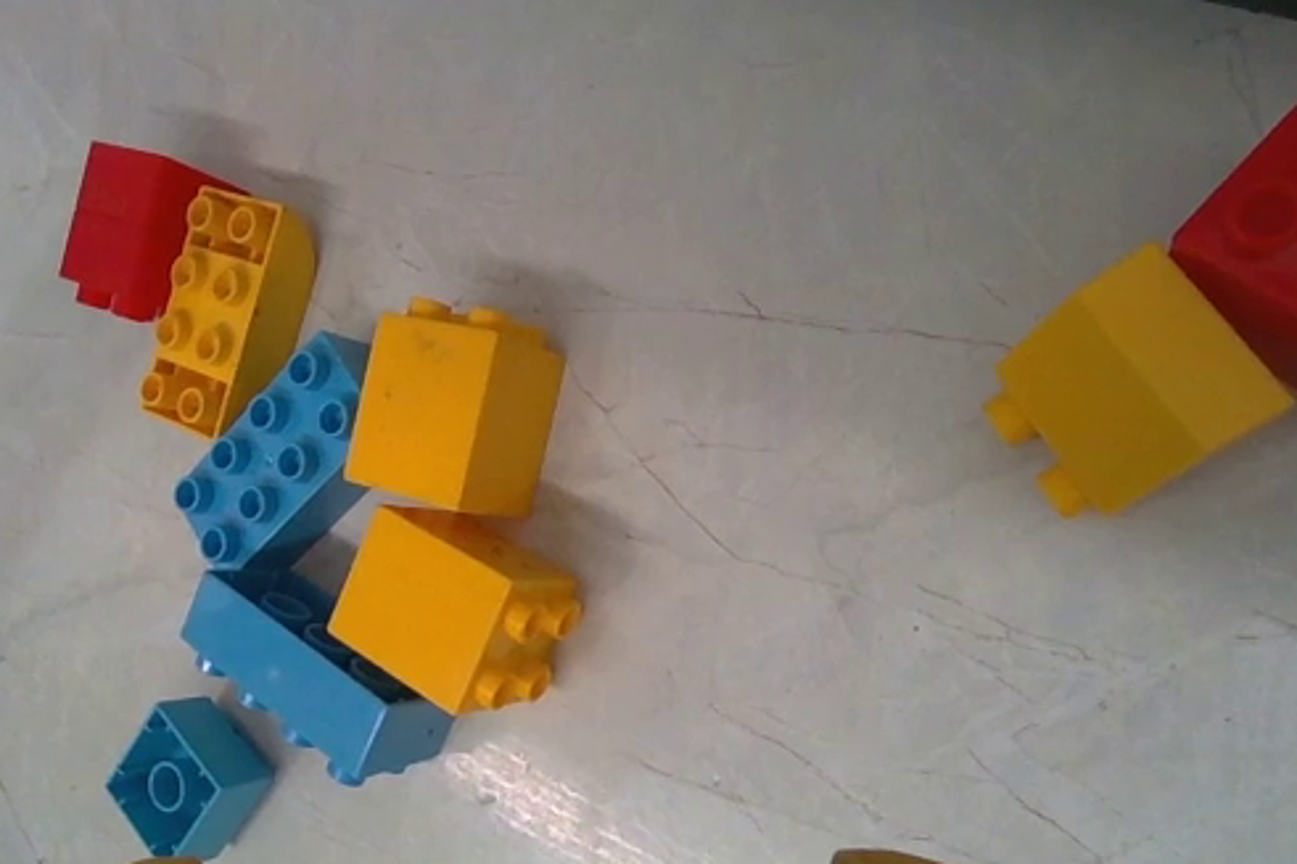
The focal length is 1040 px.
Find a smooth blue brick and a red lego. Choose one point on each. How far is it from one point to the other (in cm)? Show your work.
Smooth blue brick: pixel (188, 783), depth ≈ 26.6 cm
Red lego: pixel (125, 241), depth ≈ 27.3 cm
Difference in the image plane ≈ 14.3 cm
Depth difference = 27.3 − 26.6 = 0.7 cm
Straight-line distance = √(difference in the image plane² + depth difference²) = √(14.3² + 0.7²) = 14.3 cm
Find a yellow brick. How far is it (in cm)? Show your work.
Position in the image: (1134, 379)
Edge pixels: (1054, 450), (1221, 320)
Apparent size = √((1221 − 1054)² + (450 − 320)²) = 212 px
Physical size ≈ 3.1 cm
Distance from the camera = focal length × physical size / apparent size = 1040 × 3.1 / 212 = 15.2 cm
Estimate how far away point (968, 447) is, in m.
0.197
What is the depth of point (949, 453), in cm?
19.8
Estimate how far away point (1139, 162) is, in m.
0.184
